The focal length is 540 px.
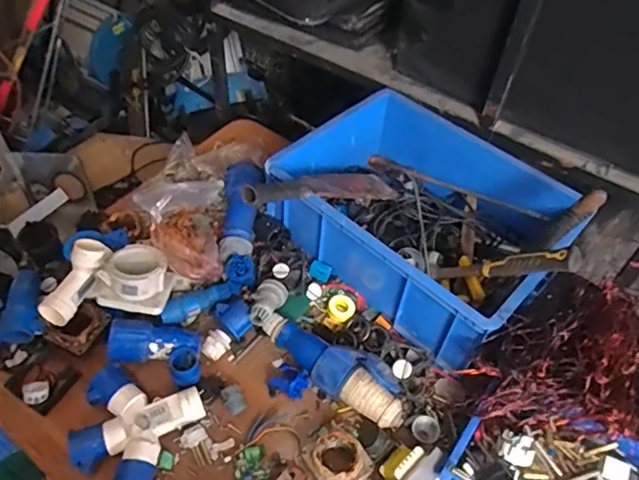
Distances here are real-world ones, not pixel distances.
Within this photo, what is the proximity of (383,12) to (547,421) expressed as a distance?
0.93 metres

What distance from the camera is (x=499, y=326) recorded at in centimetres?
76.4

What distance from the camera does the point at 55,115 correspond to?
177.5 centimetres

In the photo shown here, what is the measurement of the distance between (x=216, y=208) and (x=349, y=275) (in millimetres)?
306

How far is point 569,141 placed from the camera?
1.05 metres

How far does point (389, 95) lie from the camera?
1122 mm

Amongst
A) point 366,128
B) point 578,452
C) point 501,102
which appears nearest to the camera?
point 578,452

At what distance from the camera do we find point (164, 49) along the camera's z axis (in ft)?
6.42

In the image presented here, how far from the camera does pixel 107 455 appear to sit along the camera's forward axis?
770 millimetres

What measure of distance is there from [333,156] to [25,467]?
1.14m

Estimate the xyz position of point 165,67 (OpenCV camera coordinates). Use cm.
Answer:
(-52.9, -59.5, 184.9)

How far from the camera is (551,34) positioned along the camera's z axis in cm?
95.8

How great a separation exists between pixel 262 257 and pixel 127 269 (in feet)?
0.79

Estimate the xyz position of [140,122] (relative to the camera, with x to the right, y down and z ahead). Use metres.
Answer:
(-0.629, -0.412, 1.888)

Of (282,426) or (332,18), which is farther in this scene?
(332,18)

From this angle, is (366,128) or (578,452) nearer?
(578,452)

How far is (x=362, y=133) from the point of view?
113.3cm

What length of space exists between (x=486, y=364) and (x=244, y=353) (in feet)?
1.30

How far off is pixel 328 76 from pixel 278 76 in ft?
0.66

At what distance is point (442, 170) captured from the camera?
1160 millimetres

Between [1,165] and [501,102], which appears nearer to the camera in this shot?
[501,102]

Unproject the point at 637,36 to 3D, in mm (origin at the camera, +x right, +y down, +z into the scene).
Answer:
(520, -333, 879)

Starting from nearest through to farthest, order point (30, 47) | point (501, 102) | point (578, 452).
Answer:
point (578, 452)
point (501, 102)
point (30, 47)
